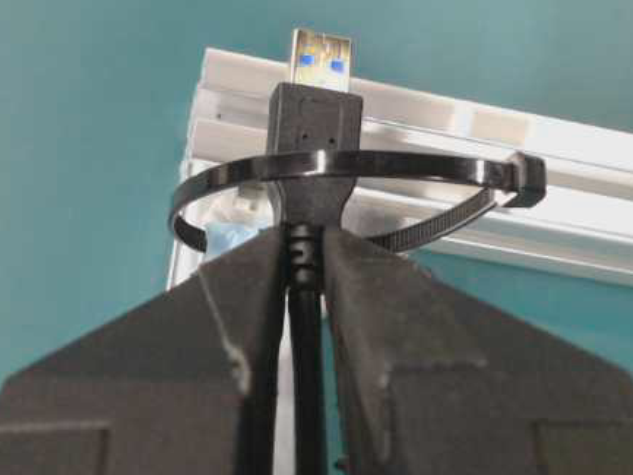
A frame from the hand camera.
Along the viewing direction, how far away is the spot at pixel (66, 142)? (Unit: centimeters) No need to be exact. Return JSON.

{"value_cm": 22}

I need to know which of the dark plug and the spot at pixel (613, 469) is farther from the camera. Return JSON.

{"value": "dark plug"}

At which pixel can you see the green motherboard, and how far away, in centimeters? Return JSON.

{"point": null, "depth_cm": null}

